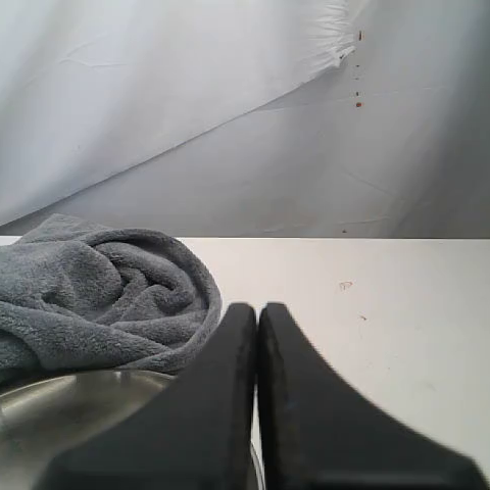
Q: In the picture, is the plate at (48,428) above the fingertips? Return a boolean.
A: false
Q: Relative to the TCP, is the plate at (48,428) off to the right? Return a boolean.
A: false
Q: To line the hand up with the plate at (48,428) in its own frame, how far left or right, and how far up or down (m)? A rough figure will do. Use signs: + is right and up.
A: [-0.15, -0.21]
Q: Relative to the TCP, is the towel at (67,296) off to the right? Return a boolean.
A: false
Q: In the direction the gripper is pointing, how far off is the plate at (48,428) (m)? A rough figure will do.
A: 0.21
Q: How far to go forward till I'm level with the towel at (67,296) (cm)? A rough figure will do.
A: 33
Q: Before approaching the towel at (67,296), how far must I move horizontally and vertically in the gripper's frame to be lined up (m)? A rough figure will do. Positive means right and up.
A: [-0.17, -0.16]
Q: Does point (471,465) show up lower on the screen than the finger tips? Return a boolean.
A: true
